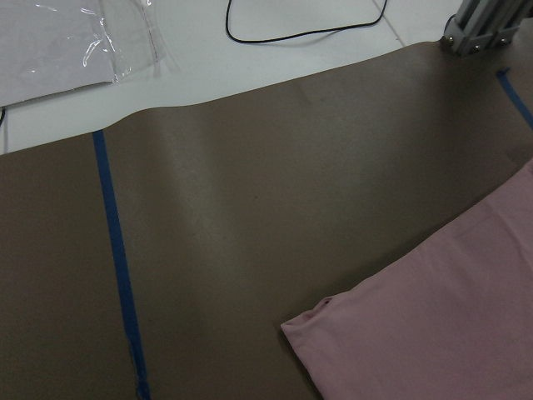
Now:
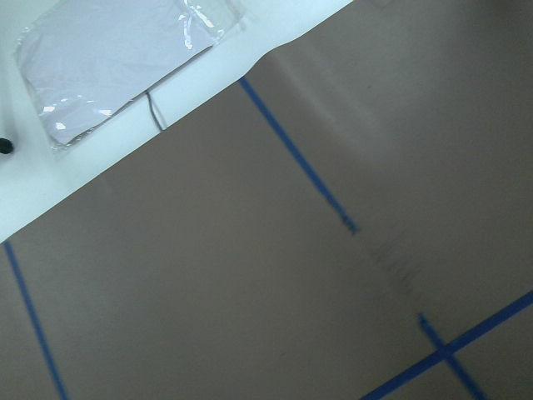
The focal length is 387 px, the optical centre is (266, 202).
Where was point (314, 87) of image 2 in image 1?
[185, 174]
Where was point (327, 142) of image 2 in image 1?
[172, 256]
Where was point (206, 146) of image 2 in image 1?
[4, 206]
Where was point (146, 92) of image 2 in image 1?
[3, 109]
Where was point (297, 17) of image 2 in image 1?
[222, 84]
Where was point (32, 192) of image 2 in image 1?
out of view
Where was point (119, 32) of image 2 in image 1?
[7, 30]
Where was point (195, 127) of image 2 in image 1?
[3, 175]
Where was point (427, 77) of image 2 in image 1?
[334, 208]
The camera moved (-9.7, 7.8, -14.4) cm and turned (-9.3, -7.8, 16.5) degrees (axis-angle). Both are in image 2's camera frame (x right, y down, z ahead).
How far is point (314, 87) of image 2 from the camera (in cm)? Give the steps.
Same point in image 1: (185, 174)
Lens distortion: small
With the camera's turn undone = (185, 174) rotated by (9.3, 7.8, -16.5) degrees = (224, 129)
Shift in x = 224 - 314 = -90 px
Pixels from centre = 224 - 266 = -42 px
Depth = (focal length * move right - pixels from centre * move ahead) / shift = (387 * (-9.7) - (-42) * (-14.4)) / (-90) = (-3753.9 - 604.8) / (-90) = -4358.7 / (-90) = 48.4 cm
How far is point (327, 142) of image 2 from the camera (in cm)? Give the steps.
Same point in image 1: (172, 256)
Lens distortion: small
With the camera's turn undone = (172, 256) rotated by (9.3, 7.8, -16.5) degrees = (236, 209)
Shift in x = 236 - 327 = -91 px
Pixels from centre = 236 - 266 = -30 px
Depth = (focal length * move right - pixels from centre * move ahead) / shift = (387 * (-9.7) - (-30) * (-14.4)) / (-91) = (-3753.9 - 432) / (-91) = -4185.9 / (-91) = 46.0 cm
